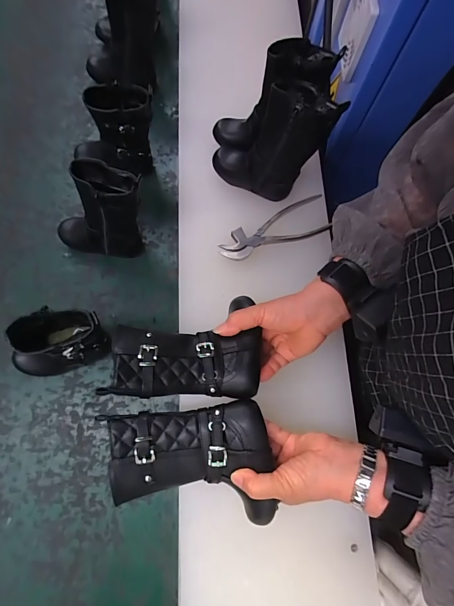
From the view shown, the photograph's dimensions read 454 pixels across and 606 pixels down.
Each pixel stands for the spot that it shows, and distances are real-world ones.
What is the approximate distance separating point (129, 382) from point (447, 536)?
0.30 meters

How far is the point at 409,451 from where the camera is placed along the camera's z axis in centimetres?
31.9

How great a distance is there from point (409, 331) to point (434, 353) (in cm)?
3.9

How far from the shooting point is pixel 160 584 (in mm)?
424

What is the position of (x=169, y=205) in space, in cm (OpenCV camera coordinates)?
(-10.8, -18.0, 62.1)

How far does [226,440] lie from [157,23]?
0.68 m

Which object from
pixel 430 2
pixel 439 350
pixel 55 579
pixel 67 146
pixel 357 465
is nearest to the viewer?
pixel 439 350

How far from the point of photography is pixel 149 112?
49.1cm

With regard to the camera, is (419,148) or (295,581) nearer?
(419,148)

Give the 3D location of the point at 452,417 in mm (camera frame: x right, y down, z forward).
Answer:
(156, 79, 234)

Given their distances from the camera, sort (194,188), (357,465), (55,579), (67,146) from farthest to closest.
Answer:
(67,146), (194,188), (55,579), (357,465)

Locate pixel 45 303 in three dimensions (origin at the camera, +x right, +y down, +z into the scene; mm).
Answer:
(-298, 1, 536)

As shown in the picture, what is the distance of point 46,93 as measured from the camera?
708mm

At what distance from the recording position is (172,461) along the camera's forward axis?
0.34 m

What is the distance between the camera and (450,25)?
406 mm

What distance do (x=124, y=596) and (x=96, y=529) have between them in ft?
0.29

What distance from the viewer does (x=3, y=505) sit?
44.4 centimetres

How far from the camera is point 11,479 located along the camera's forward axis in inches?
17.83

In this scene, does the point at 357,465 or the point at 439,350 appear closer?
the point at 439,350

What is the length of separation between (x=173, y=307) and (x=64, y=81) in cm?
57.6

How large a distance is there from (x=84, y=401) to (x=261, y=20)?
1255 millimetres

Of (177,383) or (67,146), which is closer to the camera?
(177,383)

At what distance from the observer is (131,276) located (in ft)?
1.86
